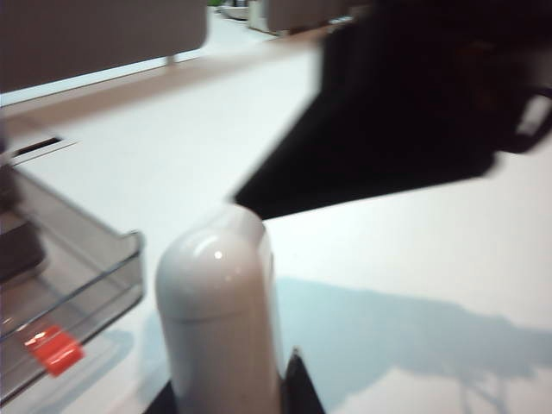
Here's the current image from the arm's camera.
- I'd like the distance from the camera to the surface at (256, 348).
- That's 72 mm.
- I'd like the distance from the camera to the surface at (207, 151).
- That's 506 mm.
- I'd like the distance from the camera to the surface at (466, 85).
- That's 116 mm.
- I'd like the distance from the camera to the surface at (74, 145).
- That's 478 mm.
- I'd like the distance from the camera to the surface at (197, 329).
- That's 68 mm.
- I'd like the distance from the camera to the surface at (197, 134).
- That's 542 mm.
